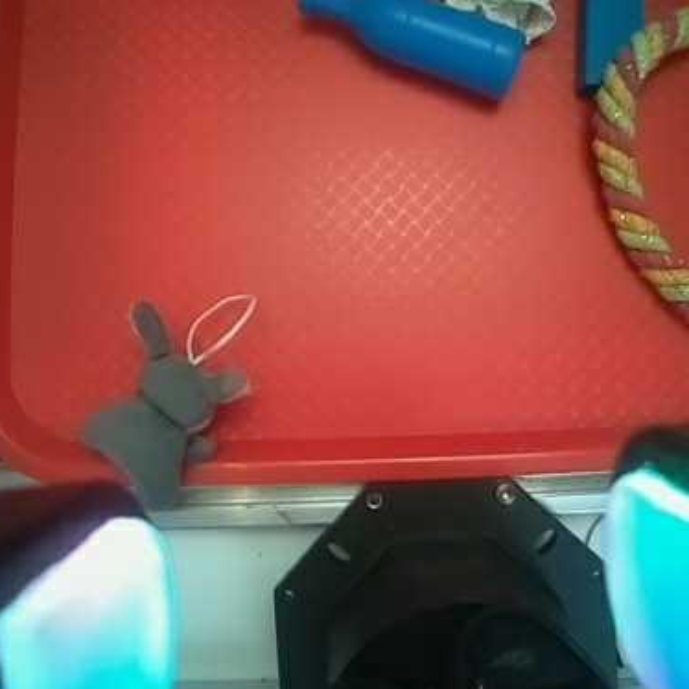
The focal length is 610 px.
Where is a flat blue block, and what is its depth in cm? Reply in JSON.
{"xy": [608, 32], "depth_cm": 28.7}
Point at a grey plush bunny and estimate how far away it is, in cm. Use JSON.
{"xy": [163, 408], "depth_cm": 25.7}
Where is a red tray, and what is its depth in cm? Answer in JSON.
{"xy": [76, 74], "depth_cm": 29.9}
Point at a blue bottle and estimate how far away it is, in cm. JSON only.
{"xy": [420, 37], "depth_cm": 27.1}
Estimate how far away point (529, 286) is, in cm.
28.8
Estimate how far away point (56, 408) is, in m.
0.284
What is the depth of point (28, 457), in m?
0.272
